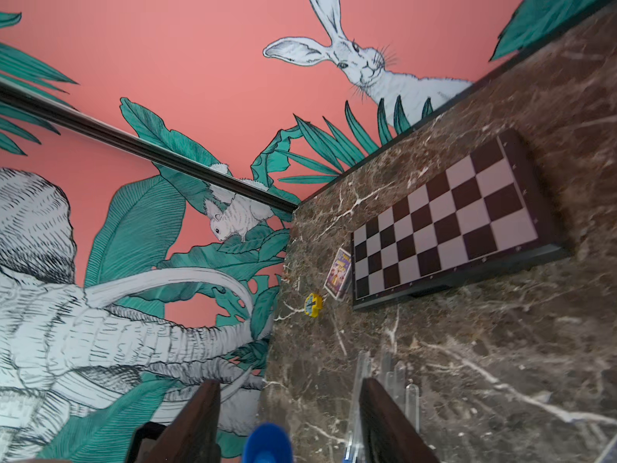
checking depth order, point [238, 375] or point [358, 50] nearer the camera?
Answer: Point [358, 50].
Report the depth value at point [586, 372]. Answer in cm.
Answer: Roughly 23.2cm.
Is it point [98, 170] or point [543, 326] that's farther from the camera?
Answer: Looks like point [98, 170].
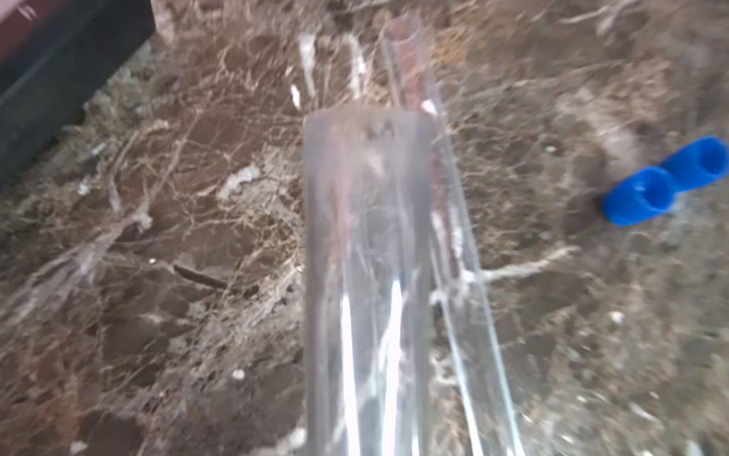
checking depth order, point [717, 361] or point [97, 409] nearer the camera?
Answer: Point [97, 409].
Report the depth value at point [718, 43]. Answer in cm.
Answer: Roughly 21.8cm.
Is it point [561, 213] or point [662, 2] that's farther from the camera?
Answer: Looks like point [662, 2].
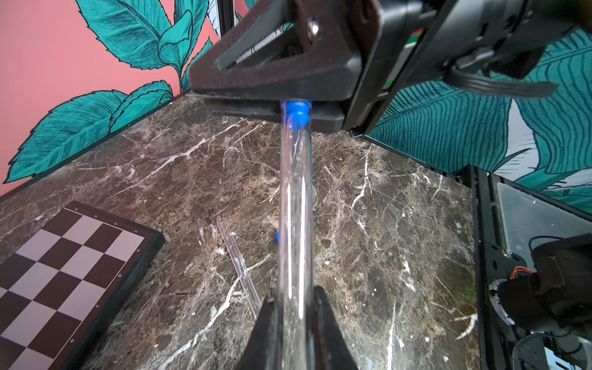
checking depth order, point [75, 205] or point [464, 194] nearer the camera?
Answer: Point [75, 205].
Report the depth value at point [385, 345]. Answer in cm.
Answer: Roughly 27.7cm.
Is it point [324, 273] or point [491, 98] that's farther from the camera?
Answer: Looks like point [491, 98].
